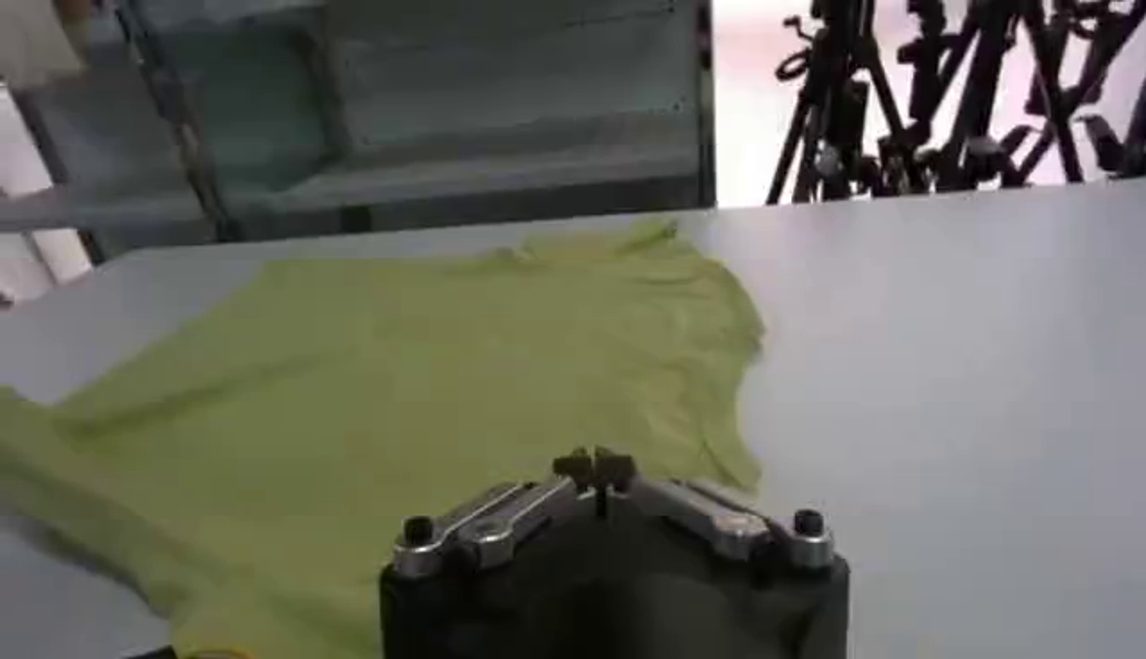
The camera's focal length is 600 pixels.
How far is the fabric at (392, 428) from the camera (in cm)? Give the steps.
Actual size ≈ 43.0 cm
Edge pixels: (106, 559), (730, 275)
Size in pixels = √((730 - 106)² + (559 - 275)²) = 686 px
Depth = focal length · actual size / size in pixels = 600 · 43.0 / 686 = 37.6 cm
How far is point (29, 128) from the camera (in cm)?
167.0
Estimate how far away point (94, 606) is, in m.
0.27
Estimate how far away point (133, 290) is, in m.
0.66
